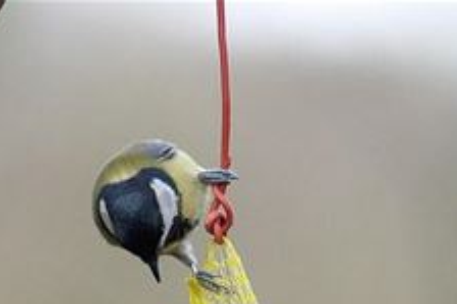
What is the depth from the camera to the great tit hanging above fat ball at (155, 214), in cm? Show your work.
Edges: (158, 139), (158, 282)
True size parallel to the image plane ≈ 21.8 cm
Size in pixels = 282 − 139 = 143 px
Focal length ≈ 2970 px
Depth = focal length × true size ÷ size in pixels = 2970 × 21.8 ÷ 143 = 452.8 cm
